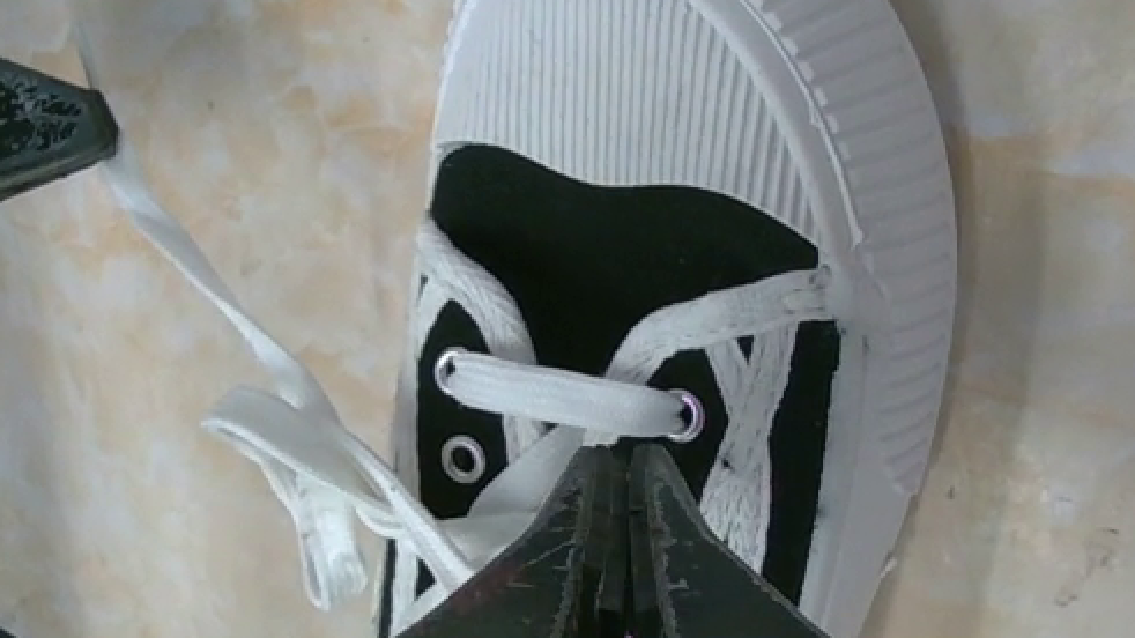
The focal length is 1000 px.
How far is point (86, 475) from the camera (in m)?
0.359
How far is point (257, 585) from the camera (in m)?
0.318
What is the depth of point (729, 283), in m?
0.155
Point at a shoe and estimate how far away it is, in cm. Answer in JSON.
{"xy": [690, 241], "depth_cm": 15.6}
